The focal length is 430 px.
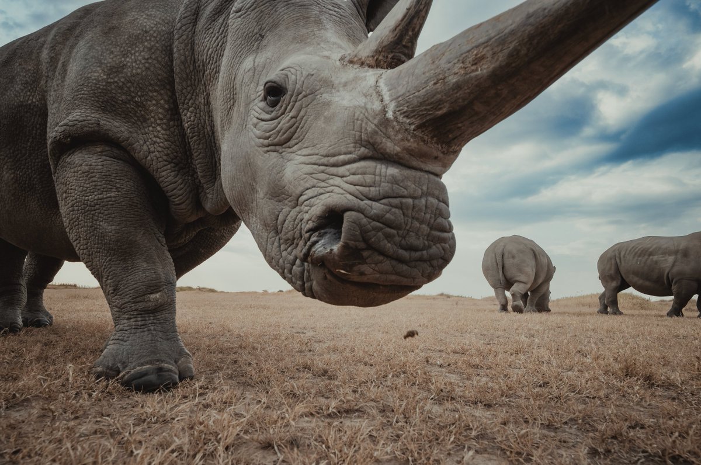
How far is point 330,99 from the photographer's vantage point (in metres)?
1.67

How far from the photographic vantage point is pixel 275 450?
1342 millimetres

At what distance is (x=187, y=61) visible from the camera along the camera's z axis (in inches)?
99.7

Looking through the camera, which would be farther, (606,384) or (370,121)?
(606,384)

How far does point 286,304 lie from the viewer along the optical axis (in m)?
9.29

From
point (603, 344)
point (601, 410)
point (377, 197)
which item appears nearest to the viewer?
point (377, 197)

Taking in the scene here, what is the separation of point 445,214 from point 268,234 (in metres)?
0.78

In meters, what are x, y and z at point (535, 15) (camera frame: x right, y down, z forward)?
(0.48, -0.56, 1.13)

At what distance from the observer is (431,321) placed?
18.3ft

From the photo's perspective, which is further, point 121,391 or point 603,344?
point 603,344

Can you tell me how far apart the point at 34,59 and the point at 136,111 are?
115 cm

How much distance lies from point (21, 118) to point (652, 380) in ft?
13.6

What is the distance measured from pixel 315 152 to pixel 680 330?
5.10 m

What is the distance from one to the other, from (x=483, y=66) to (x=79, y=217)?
7.23ft

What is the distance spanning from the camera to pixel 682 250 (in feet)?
28.1

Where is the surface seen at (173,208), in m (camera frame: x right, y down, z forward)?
(-1.06, -0.14, 2.59)

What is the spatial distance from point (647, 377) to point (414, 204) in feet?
6.04

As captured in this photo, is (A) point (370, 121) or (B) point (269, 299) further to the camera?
(B) point (269, 299)

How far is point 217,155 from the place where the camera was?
2.50m

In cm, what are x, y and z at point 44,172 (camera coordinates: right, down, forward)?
(-203, -40, 288)

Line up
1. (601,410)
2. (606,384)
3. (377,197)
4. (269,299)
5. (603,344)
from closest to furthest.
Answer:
(377,197)
(601,410)
(606,384)
(603,344)
(269,299)

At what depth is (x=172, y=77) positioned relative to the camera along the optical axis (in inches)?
102

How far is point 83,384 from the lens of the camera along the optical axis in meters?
1.98
